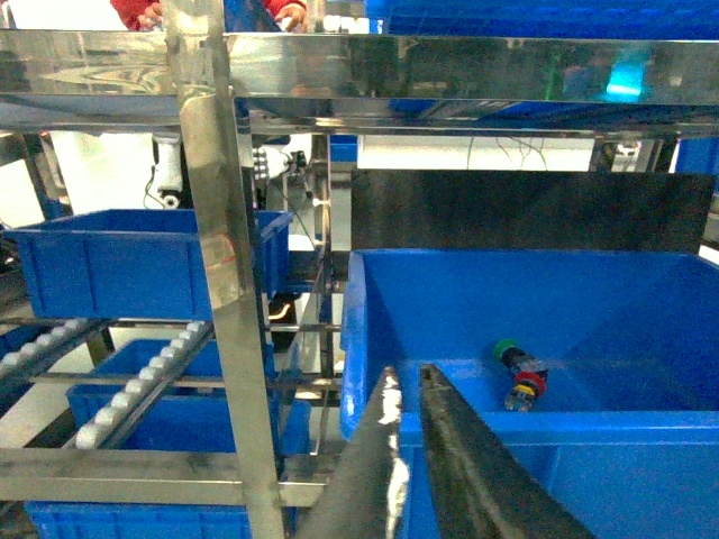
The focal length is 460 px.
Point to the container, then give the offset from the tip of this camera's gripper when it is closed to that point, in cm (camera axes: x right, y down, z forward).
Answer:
(356,336), offset (-2.0, 2.7, 30.0)

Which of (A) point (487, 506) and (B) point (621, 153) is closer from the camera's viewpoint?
(A) point (487, 506)

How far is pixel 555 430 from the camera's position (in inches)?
11.31

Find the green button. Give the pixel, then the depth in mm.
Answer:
[507, 350], 635 mm

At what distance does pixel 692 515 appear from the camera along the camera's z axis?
0.34m

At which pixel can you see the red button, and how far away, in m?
[530, 385], 0.557 m

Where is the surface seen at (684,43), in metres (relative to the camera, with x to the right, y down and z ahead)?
(0.187, -0.141, 0.272)

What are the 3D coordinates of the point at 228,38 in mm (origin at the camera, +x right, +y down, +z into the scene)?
(-84, -144, 271)

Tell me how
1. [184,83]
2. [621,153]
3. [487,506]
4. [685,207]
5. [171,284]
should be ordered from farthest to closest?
[621,153], [171,284], [685,207], [184,83], [487,506]

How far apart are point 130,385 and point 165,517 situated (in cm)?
22.4

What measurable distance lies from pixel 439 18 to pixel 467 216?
0.35 metres

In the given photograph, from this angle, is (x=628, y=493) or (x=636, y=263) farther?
(x=636, y=263)

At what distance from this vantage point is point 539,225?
613mm

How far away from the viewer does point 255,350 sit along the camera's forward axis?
15.15 inches

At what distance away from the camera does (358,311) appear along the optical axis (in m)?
0.45

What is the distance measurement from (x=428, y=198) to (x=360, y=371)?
12.49 inches

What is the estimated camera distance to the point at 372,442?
7.5 centimetres

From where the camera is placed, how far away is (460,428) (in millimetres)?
78

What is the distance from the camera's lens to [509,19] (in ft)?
0.92

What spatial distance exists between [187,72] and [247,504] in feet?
1.35
